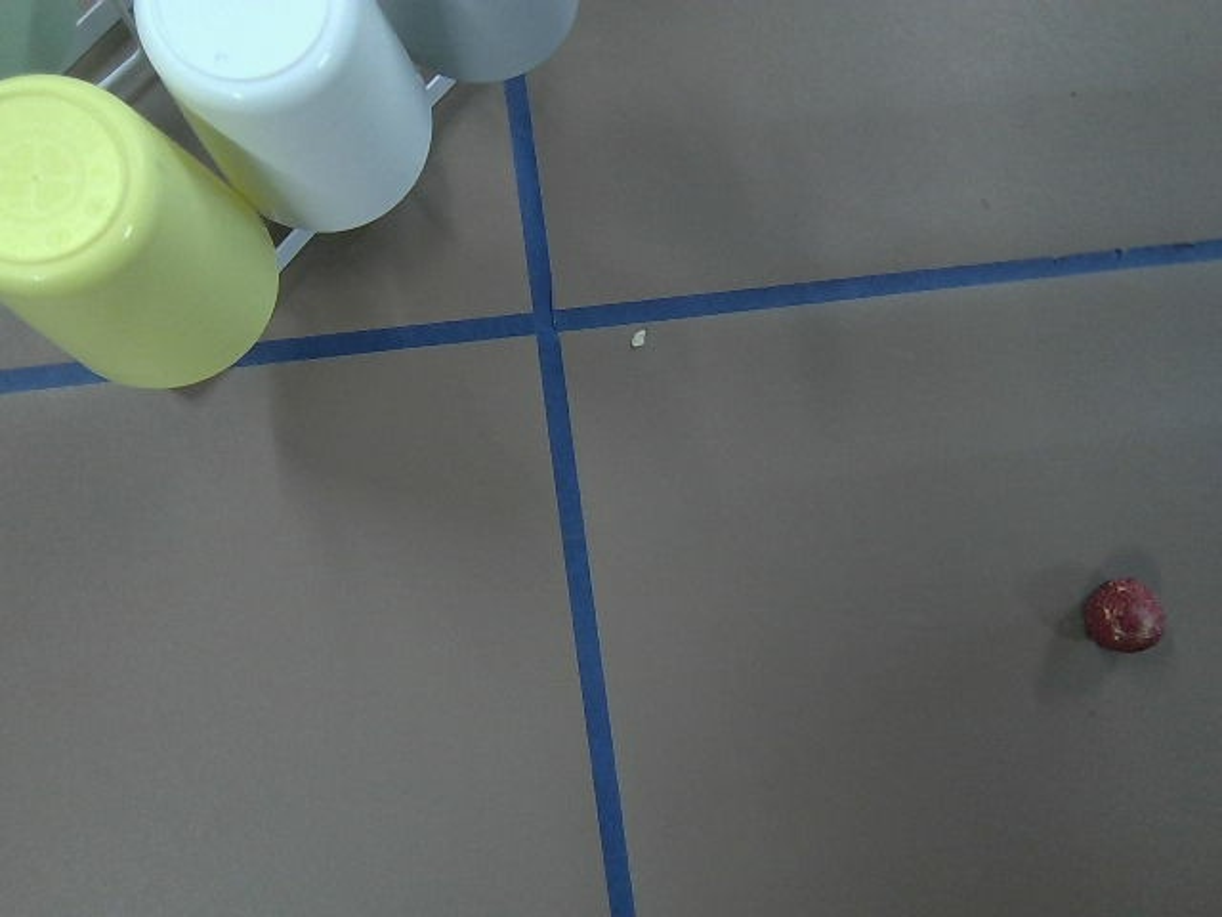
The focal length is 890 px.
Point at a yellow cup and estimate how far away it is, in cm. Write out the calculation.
Position in the image: (138, 262)
Opposite edges: (35, 326), (179, 147)
Apparent size = √((179 - 35)² + (326 - 147)²) = 230 px
Physical size ≈ 6.1 cm
Depth = focal length × physical size / apparent size = 890 × 6.1 / 230 = 23.6 cm
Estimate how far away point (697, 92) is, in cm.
40.0
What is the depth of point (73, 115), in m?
0.219
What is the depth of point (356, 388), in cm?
37.5
